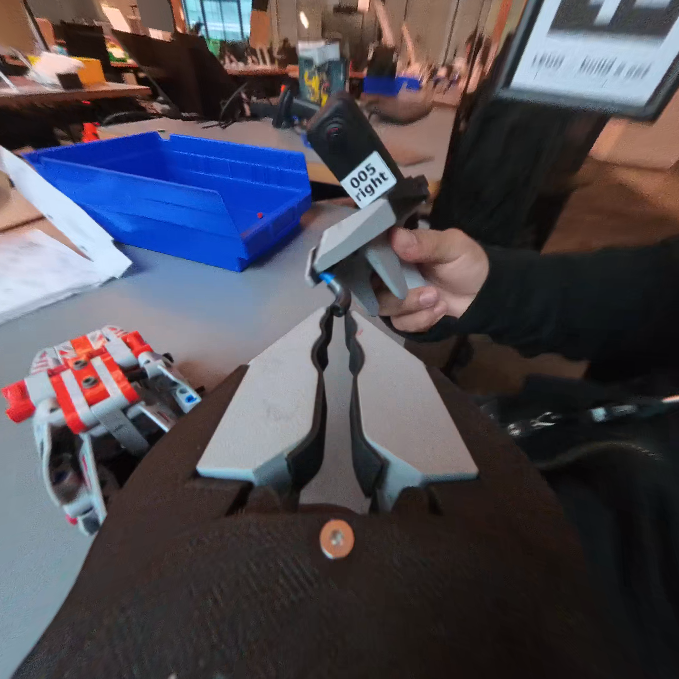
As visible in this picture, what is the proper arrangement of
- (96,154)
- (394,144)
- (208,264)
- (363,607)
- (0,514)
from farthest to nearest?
(394,144) → (96,154) → (208,264) → (0,514) → (363,607)

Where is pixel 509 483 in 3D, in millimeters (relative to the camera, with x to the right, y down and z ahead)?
(37, 31, 62)

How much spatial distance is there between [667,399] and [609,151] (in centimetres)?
599.1

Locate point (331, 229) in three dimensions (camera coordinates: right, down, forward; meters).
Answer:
(-0.004, -0.058, 0.149)

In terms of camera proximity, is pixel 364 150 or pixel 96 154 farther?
pixel 96 154

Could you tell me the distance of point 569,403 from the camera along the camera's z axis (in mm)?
248

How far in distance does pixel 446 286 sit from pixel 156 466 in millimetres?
226

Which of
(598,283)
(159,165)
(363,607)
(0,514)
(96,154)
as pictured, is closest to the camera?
(363,607)

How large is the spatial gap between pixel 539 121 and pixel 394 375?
1.106m

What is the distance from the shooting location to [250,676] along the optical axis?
3.7 cm

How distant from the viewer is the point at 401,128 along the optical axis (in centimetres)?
88.0

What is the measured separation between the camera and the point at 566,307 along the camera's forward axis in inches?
10.17

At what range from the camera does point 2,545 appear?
6.24 inches

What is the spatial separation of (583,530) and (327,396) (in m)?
0.177

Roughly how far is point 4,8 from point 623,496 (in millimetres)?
2383

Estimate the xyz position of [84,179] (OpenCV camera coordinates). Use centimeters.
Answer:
(-30.6, -19.2, 34.4)

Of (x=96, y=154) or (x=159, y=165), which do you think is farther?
(x=159, y=165)

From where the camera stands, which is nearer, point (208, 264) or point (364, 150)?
point (364, 150)

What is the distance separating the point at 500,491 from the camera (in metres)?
0.061

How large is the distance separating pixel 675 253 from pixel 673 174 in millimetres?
5978

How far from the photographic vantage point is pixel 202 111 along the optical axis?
76.0 centimetres

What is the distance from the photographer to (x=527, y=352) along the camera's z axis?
298 mm

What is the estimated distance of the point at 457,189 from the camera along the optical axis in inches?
39.26
